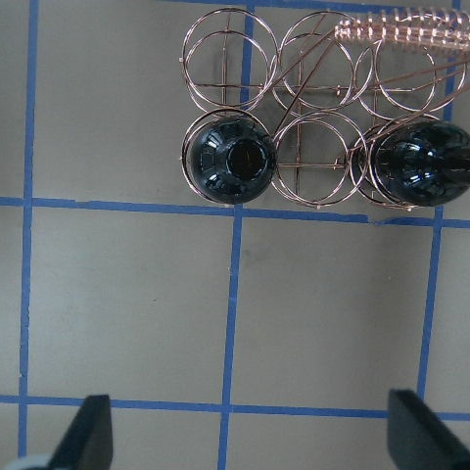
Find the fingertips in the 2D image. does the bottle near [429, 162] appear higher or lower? Higher
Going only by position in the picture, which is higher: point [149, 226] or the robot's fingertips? Point [149, 226]
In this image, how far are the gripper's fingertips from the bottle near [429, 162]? About 26.7cm
